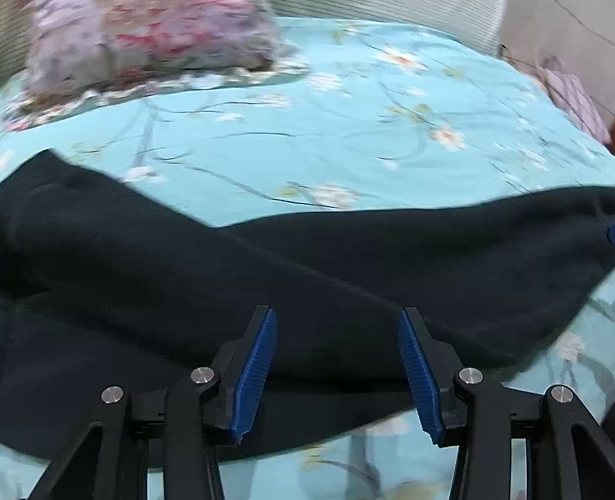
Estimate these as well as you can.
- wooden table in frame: no
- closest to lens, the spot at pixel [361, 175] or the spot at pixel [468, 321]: spot at pixel [468, 321]
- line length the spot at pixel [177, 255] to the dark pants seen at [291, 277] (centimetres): 6.3
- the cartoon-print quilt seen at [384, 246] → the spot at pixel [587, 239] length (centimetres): not in frame
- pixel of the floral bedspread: [343, 132]
